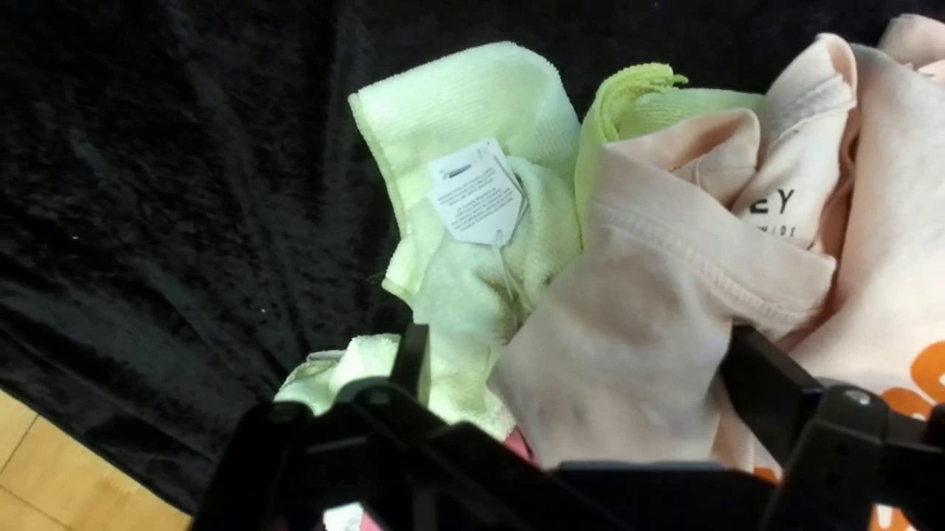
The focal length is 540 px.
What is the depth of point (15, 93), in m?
0.275
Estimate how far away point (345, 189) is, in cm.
27.9
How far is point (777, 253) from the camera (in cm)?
14.9
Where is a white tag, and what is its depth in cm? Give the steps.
Pixel: (479, 193)
Endpoints: (455, 153), (502, 246)
Apparent size = sqrt((502 - 455)^2 + (246 - 153)^2) = 104 px
Actual size: about 4.8 cm
Distance from the camera = focal length * actual size / apparent size = 540 * 4.8 / 104 = 24.9 cm
